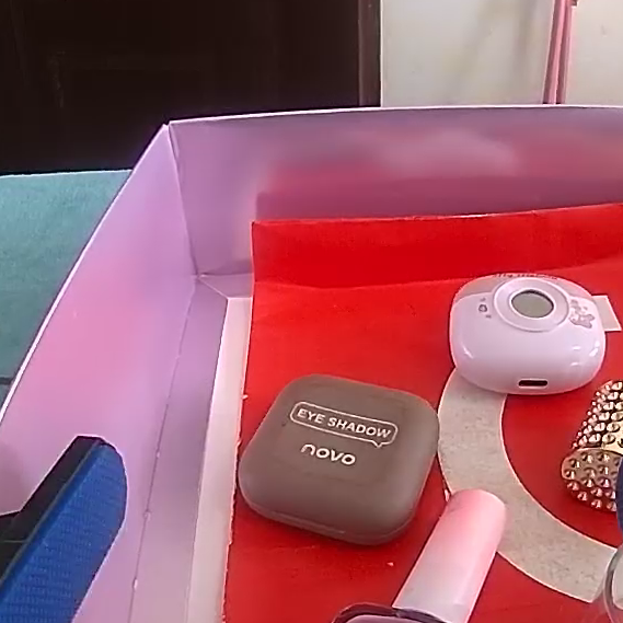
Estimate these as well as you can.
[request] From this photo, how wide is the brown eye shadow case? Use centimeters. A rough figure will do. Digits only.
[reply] 5
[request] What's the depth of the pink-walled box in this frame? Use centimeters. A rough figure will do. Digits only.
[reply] 19
